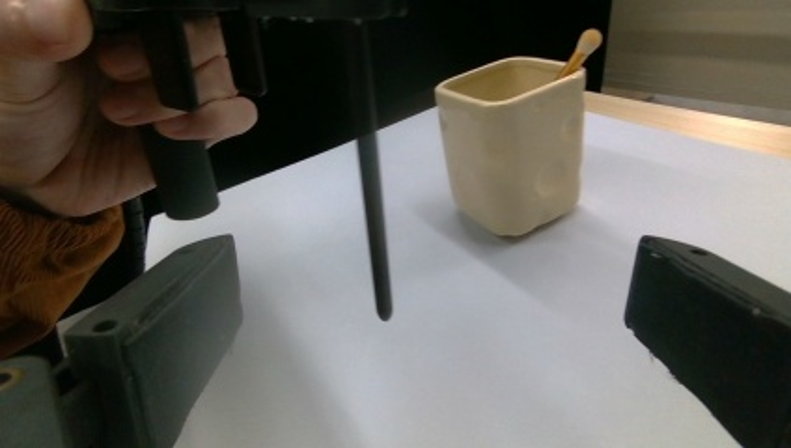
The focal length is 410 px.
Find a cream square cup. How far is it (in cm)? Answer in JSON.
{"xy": [512, 140], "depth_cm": 25.9}
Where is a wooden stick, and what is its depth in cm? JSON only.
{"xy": [581, 49], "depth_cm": 25.6}
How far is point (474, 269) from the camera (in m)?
0.29
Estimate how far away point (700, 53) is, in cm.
122.5
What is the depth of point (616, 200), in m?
0.32
